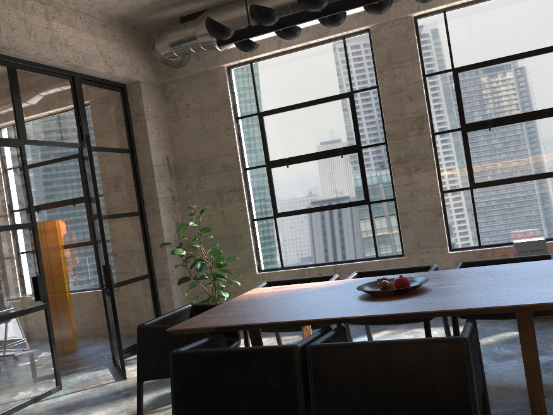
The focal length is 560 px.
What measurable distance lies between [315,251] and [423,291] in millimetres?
3313

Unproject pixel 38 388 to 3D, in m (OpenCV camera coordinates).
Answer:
(-2.12, 1.61, 4.97)

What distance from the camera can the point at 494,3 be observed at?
18.7ft

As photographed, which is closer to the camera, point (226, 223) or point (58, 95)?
point (58, 95)

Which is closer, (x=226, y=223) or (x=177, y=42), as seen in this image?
(x=177, y=42)

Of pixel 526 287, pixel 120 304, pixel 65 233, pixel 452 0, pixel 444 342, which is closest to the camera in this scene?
pixel 444 342

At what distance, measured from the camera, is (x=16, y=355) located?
480cm

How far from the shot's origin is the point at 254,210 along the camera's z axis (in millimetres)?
6795

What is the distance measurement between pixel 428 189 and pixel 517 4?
6.64 ft

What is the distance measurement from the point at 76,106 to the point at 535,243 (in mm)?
4772

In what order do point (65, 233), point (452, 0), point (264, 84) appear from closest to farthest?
point (452, 0), point (264, 84), point (65, 233)

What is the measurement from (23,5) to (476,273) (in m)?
4.53

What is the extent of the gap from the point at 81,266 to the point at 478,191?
5.31 metres

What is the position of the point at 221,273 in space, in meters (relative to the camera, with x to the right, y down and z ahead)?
(-0.68, 0.82, 6.93)

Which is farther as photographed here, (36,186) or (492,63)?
(36,186)

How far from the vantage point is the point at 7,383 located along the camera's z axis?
4.67 m

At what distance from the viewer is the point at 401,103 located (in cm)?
601

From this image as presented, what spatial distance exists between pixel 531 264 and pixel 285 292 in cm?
165

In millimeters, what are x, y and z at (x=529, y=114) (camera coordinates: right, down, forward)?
(2529, -934, 5613)

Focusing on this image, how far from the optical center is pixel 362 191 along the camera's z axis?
6290 millimetres

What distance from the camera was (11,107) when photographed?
515cm

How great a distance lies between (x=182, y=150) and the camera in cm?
703

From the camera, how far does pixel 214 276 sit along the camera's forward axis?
253 inches
